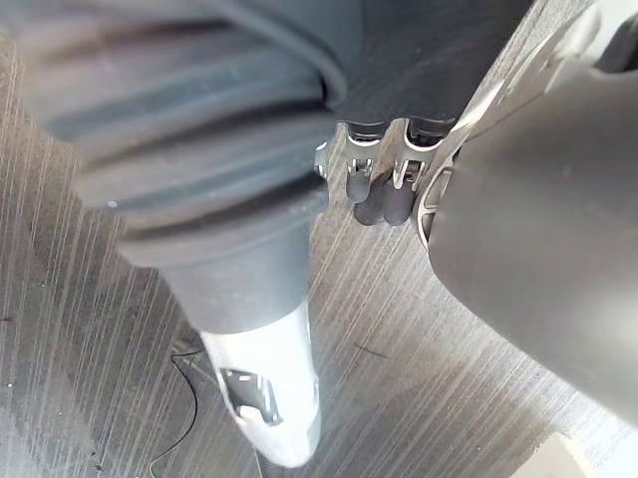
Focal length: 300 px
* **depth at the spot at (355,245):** 62.7 cm
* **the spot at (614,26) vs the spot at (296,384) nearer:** the spot at (296,384)
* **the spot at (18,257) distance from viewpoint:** 74.1 cm
